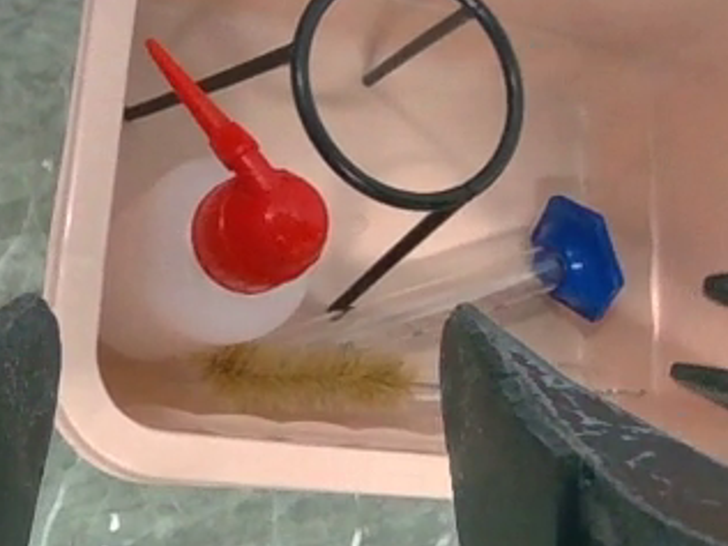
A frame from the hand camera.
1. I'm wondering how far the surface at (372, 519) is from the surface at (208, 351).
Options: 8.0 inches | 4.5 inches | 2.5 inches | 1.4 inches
4.5 inches
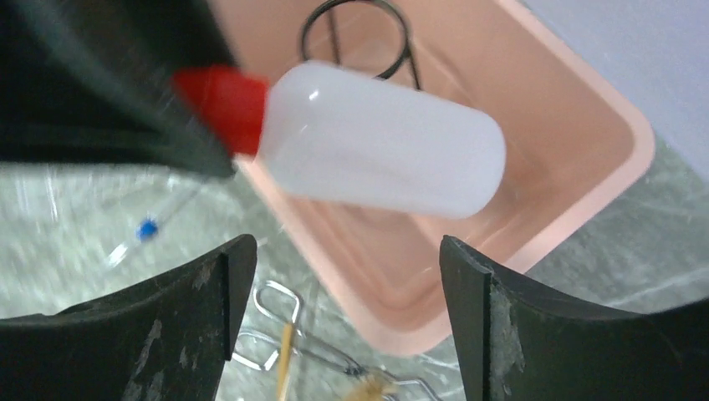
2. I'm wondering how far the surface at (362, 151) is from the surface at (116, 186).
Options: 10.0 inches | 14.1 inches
14.1 inches
